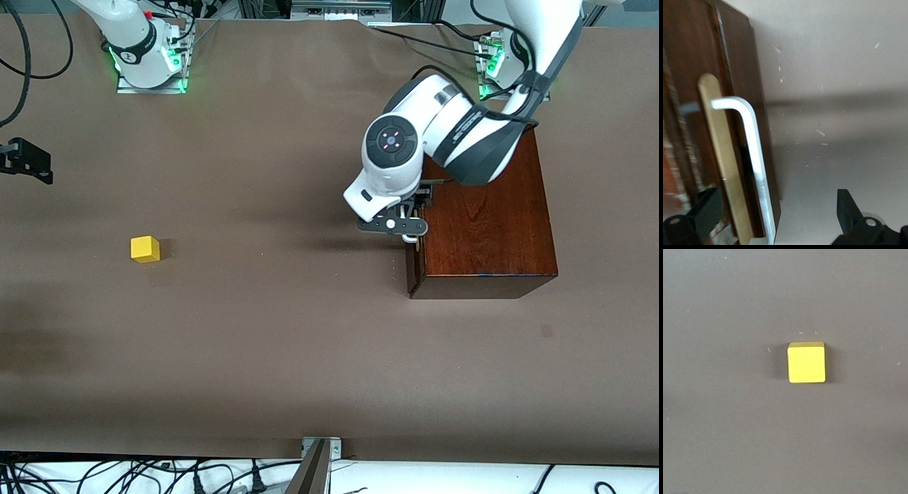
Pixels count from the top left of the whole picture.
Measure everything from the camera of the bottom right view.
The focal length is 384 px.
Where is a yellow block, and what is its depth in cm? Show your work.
Location: (806, 364)
Edge pixels: (806, 342), (807, 383)
Apparent size = sqrt((807 - 806)^2 + (383 - 342)^2) = 41 px
Real size: about 5.5 cm
Depth = focal length * real size / apparent size = 384 * 5.5 / 41 = 51.5 cm
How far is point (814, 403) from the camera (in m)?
0.583
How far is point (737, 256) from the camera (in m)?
0.536
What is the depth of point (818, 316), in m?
0.554
